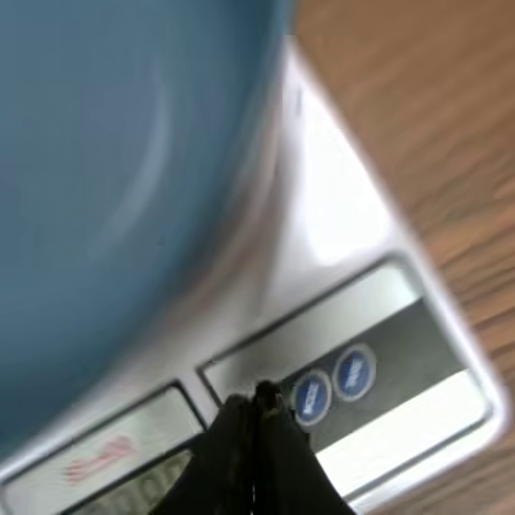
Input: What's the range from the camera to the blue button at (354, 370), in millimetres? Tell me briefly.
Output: The z-distance from the camera to the blue button at (354, 370) is 136mm.
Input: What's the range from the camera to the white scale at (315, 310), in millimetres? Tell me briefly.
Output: The z-distance from the camera to the white scale at (315, 310) is 136mm.
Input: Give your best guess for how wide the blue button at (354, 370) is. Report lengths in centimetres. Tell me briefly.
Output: The breadth of the blue button at (354, 370) is about 1.2cm.
